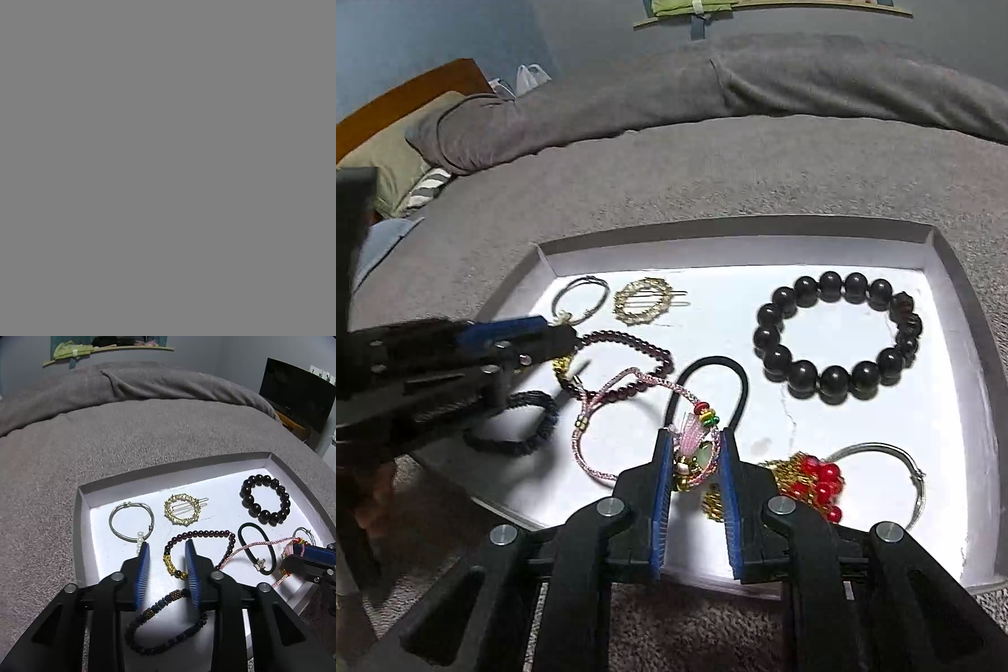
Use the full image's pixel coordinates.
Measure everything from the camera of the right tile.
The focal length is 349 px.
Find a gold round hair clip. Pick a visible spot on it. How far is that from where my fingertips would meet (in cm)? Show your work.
Where the fingertips would meet: pixel (695, 452), depth ≈ 12.9 cm
Gold round hair clip: pixel (643, 301), depth ≈ 22.6 cm
Ahead = object depth − fingertip depth = 22.6 − 12.9 = 9.7 cm
Right of the fingertips ≈ -3.3 cm
Down from the fingertips ≈ -7.3 cm
Total distance = √(ahead² + right² + down²) = √(9.7² + (-3.3)² + (-7.3)²) = 12.6 cm
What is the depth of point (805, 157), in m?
0.328
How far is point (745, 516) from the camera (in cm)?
7.7
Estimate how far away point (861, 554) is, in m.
0.064
